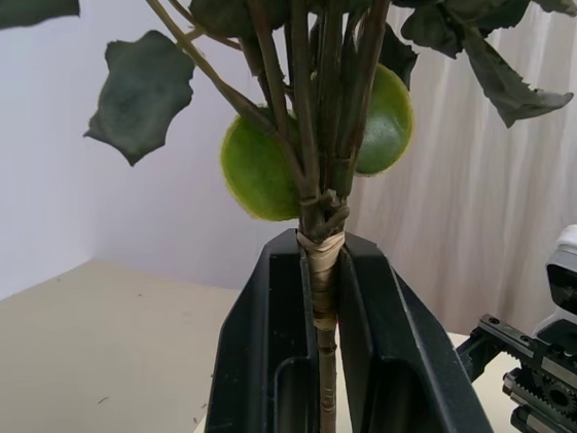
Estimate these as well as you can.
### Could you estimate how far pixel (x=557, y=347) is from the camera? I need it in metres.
Approx. 0.183 m

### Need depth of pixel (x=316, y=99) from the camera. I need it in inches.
Approx. 3.1 in

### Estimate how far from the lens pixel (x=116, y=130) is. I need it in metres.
Approx. 0.087 m

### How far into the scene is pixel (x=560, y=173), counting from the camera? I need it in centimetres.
Approx. 103.3 cm

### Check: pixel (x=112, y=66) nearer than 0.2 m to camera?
Yes

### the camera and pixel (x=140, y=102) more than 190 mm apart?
No

